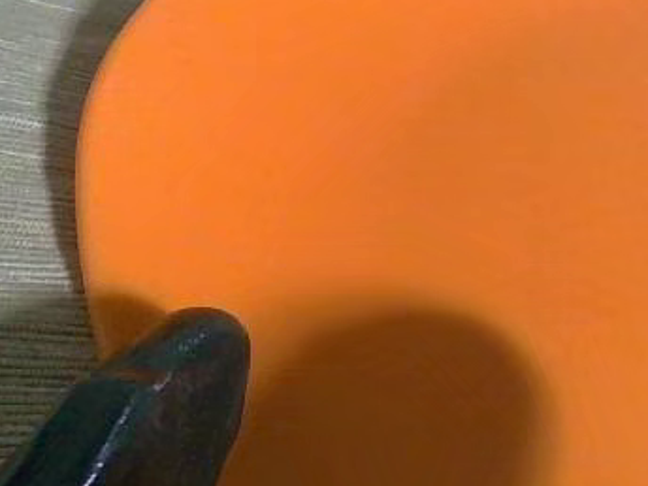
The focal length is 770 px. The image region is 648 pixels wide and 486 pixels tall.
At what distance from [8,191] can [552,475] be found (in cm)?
9.2

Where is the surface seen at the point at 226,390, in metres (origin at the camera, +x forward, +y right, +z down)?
(0.090, -0.011, 0.018)

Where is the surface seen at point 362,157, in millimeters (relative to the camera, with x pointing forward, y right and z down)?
(136, 7, -15)

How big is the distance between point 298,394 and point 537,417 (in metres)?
0.037

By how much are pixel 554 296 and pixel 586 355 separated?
0.012 metres

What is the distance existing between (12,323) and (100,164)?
0.030 m

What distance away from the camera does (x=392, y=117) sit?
143 millimetres

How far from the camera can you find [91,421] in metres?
0.069

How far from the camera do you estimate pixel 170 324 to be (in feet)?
0.302

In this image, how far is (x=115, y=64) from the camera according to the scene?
5.46 inches

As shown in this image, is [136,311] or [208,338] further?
[136,311]

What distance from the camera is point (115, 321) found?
111 mm

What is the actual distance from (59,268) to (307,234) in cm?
3.7

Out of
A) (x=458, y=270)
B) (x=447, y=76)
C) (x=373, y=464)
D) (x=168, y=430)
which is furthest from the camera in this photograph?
(x=447, y=76)

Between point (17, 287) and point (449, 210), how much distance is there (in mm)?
70

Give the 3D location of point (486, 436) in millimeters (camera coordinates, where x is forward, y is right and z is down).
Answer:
(108, 24, 29)

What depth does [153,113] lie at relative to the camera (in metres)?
0.133

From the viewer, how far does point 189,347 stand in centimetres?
8.5

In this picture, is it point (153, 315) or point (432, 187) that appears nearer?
point (153, 315)

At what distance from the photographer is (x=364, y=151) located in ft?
0.449

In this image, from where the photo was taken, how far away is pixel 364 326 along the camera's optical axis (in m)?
0.115

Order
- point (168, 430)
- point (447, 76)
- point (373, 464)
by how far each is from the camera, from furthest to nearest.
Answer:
point (447, 76) > point (373, 464) > point (168, 430)

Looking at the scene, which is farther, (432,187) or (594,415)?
(432,187)
